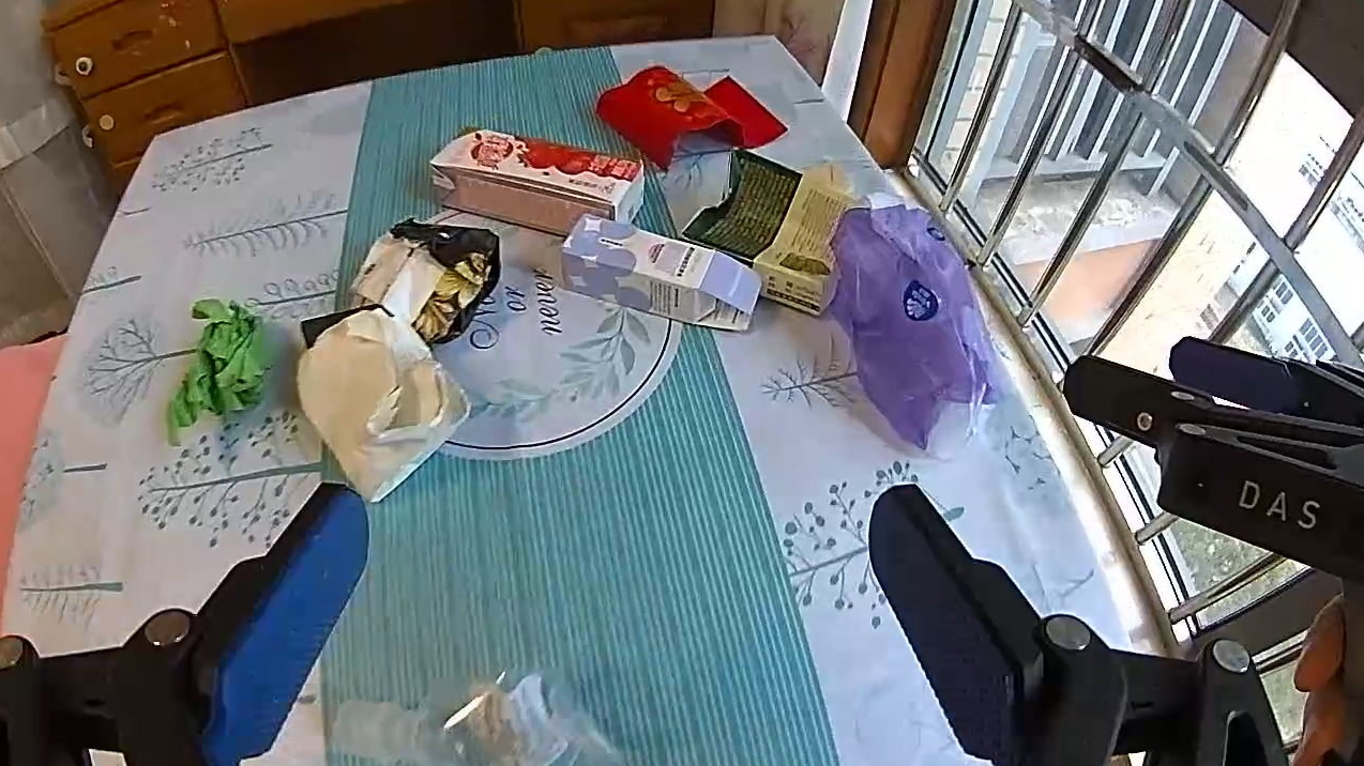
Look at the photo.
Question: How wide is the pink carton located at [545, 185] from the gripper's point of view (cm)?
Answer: 6.0

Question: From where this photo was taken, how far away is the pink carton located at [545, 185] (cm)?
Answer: 40.6

